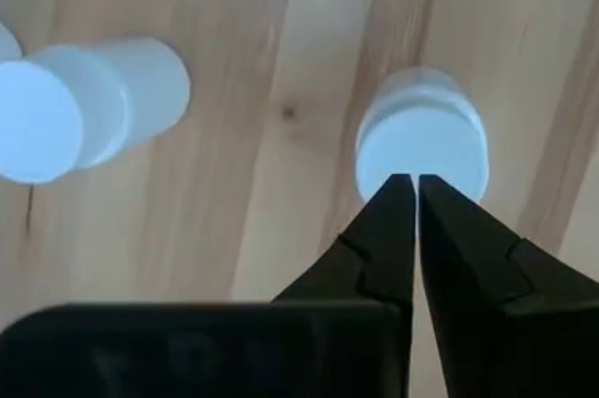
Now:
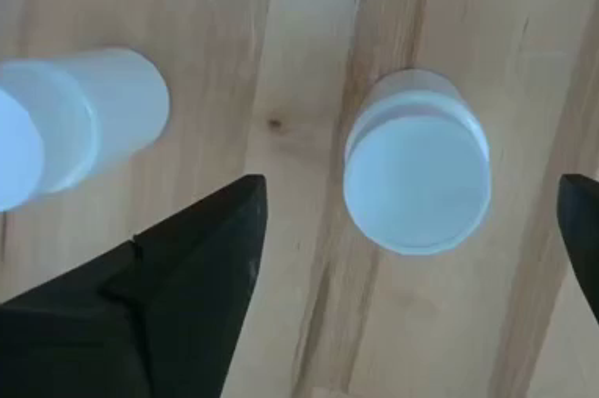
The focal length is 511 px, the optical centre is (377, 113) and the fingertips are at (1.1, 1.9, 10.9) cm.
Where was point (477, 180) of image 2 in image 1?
[476, 168]
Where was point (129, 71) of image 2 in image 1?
[154, 59]
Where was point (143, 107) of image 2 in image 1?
[166, 93]
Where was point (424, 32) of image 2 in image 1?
[431, 31]
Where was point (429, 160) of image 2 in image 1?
[434, 148]
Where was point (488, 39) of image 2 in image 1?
[490, 40]
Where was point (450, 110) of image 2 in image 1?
[454, 104]
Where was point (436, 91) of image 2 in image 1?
[441, 87]
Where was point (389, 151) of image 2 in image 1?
[399, 139]
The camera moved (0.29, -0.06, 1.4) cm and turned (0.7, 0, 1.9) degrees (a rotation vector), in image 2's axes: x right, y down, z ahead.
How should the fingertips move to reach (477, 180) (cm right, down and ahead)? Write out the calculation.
Same point in image 1: (476, 168)
Lens distortion: small
Corrected for the turn = (476, 168) rotated by (-0.7, 0, -1.9) degrees = (478, 171)
Shift in y = 171 − 180 = -9 px, too small to triangulate
Depth ≈ 11.8 cm
Right of the camera = (x − centre x) × depth / focal length = (477 − 377) × 11.8 / 511 = 2.3 cm
Down from the camera = (y − centre y) × depth / focal length = (180 − 113) × 11.8 / 511 = 1.5 cm
From the fingertips = (right, down, depth) − fingertips = (2.3, 1.5, 11.8) − (1.1, 1.9, 10.9) = (1.2, -0.4, 0.9) cm
Between the fingers? maybe
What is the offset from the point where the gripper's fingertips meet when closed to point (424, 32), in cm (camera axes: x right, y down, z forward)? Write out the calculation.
Same point in image 1: (431, 31)
Lens distortion: small
Corrected for the turn = (431, 31) rotated by (-0.7, 0, -1.9) degrees = (428, 36)
Shift in x = 428 − 424 = 4 px, too small to triangulate
Depth ≈ 18.5 cm
Right of the camera = (x − centre x) × depth / focal length = (424 − 377) × 18.5 / 511 = 1.7 cm
Down from the camera = (y − centre y) × depth / focal length = (32 − 113) × 18.5 / 511 = -2.9 cm
From the fingertips = (right, down, depth) − fingertips = (1.7, -2.9, 18.5) − (1.1, 1.9, 10.9) = (0.6, -4.8, 7.6) cm
Between the fingers? no
